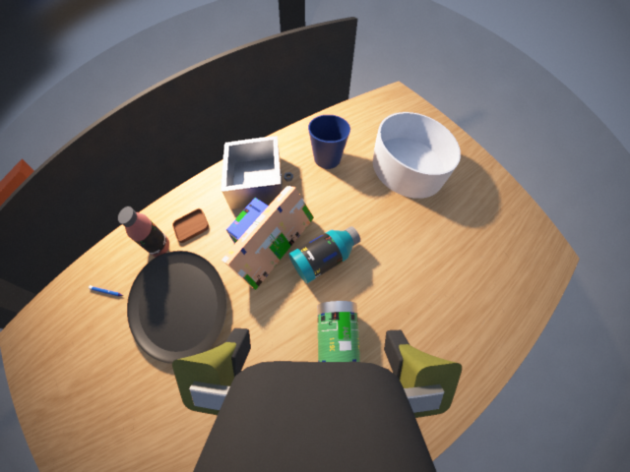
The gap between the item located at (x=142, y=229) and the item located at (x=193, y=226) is 1.8 centimetres.
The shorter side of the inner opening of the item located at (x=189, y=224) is 4.5 centimetres.
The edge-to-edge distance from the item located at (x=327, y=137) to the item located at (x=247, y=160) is 6.0 centimetres.
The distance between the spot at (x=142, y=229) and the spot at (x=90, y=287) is 20.8 centimetres.
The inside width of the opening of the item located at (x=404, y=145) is 16.0 centimetres.
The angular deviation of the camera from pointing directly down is 25°.
